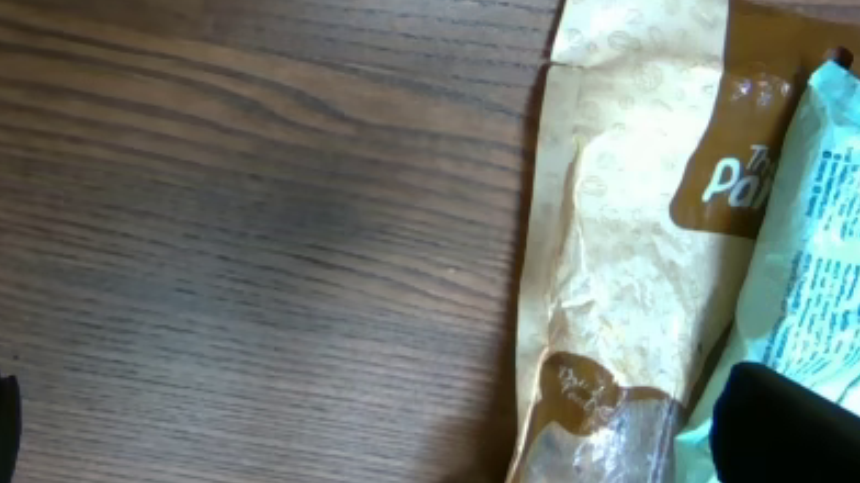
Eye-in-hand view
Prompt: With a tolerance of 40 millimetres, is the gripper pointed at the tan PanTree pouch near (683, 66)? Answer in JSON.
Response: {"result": false}

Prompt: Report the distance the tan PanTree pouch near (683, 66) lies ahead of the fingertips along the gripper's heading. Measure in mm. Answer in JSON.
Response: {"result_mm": 107}

